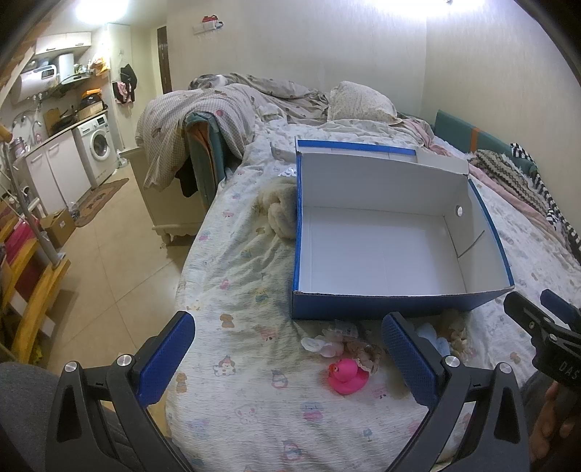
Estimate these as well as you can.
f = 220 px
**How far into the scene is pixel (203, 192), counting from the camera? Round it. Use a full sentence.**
The camera is separated from pixel (203, 192) by 64 cm.

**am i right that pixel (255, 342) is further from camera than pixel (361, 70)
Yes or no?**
no

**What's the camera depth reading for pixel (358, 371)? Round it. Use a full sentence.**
In this image, the depth of pixel (358, 371) is roughly 22 cm.

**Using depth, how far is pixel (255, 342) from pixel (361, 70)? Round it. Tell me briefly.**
Straight-line distance, pixel (255, 342) to pixel (361, 70): 191 cm.

